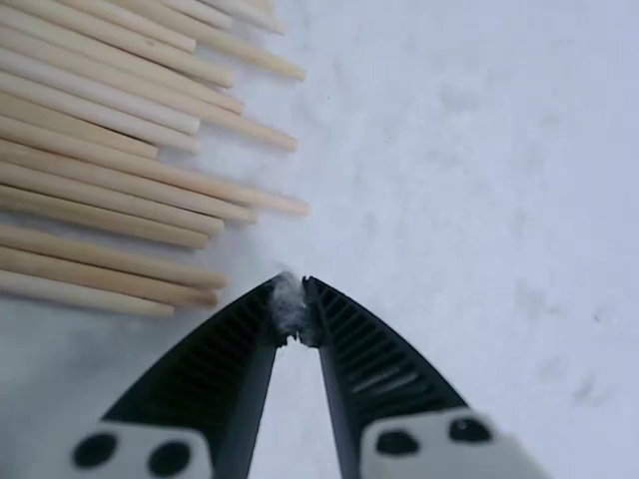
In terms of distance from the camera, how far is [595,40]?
0.203m

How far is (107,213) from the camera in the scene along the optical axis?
0.429 ft

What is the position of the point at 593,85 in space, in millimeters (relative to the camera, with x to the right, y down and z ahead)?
(118, -69, 201)

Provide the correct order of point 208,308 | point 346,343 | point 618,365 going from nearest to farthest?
point 346,343 → point 208,308 → point 618,365

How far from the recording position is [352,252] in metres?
0.156

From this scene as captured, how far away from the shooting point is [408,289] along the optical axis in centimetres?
16.3

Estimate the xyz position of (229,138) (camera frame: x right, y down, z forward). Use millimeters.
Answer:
(-32, -33, 147)

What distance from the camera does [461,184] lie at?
17.3 centimetres

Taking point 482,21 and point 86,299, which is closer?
point 86,299

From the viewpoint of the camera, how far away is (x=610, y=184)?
199mm

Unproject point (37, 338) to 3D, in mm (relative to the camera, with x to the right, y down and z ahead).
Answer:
(-81, 28, 125)

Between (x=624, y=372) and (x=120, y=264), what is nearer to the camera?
(x=120, y=264)

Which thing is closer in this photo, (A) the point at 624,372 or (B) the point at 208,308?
(B) the point at 208,308

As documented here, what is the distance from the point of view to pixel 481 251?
0.175 m

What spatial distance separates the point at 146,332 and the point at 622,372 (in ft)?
0.640

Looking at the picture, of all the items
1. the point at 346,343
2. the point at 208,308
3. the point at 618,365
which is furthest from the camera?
the point at 618,365

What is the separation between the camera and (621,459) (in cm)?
19.3

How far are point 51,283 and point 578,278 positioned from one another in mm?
192

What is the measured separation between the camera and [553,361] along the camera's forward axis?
18.3 centimetres

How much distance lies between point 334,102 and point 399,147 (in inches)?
1.14

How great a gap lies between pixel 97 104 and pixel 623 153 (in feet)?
0.696

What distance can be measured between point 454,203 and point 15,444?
0.157 meters

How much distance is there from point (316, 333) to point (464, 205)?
0.089m
